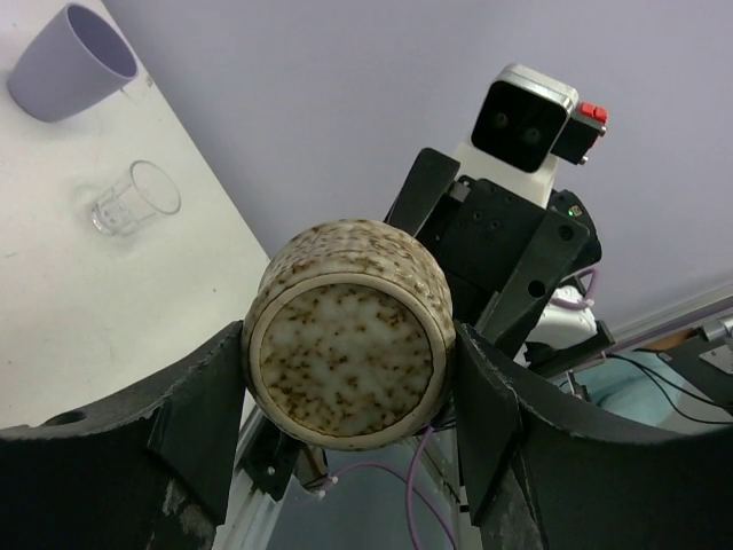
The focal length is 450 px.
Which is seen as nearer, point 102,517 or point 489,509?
point 102,517

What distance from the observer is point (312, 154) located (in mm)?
760

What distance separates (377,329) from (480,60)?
678 millimetres

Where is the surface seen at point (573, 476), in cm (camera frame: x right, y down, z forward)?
(2.8, 2.8, 6.2)

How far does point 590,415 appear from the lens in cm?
7.5

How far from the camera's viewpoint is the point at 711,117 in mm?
676

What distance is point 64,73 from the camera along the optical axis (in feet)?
1.373

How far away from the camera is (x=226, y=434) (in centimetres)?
11.8

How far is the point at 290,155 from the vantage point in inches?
30.07

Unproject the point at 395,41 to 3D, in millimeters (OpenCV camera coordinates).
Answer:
(34, -366, 687)

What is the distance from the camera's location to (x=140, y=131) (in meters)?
0.604

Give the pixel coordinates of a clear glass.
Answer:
[132,197]

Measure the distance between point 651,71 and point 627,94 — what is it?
0.139ft

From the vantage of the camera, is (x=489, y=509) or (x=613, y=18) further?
(x=613, y=18)

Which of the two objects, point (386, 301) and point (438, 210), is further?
point (438, 210)

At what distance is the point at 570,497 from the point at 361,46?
745mm

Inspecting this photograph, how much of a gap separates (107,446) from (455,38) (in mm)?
745

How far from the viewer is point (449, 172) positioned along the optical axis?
0.224 meters
